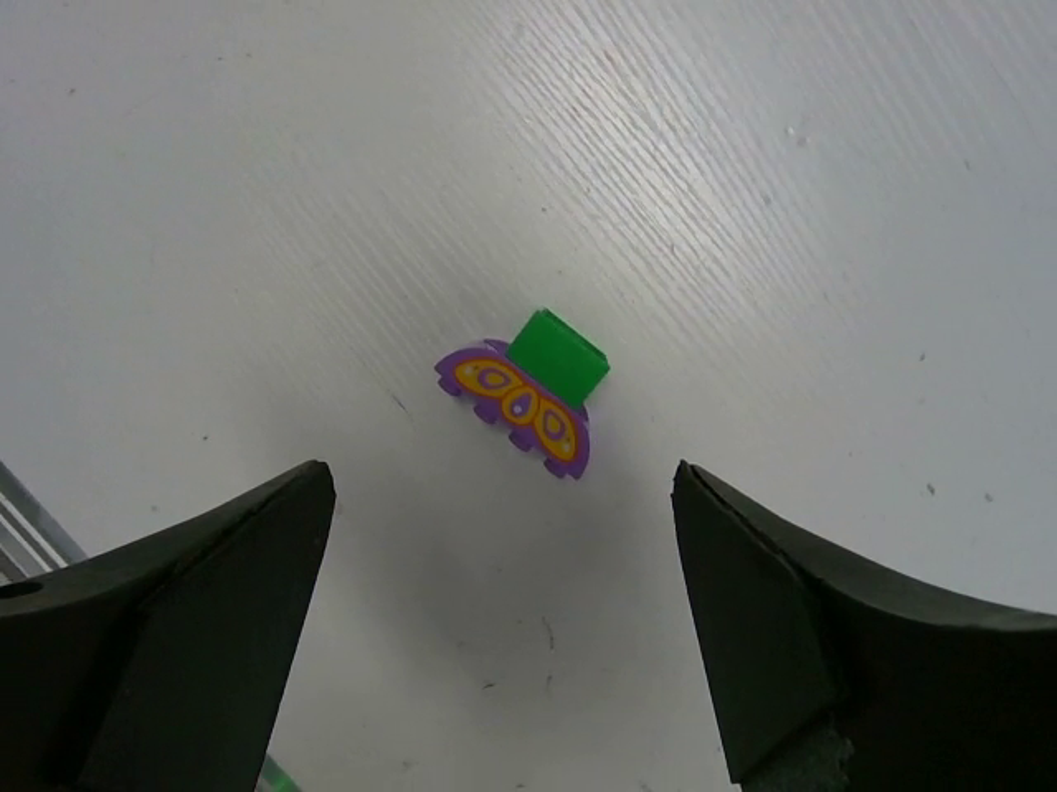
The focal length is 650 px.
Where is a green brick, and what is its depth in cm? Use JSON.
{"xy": [549, 350], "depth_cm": 21.8}
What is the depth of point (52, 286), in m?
0.26
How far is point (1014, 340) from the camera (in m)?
0.23
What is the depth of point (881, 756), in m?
0.07
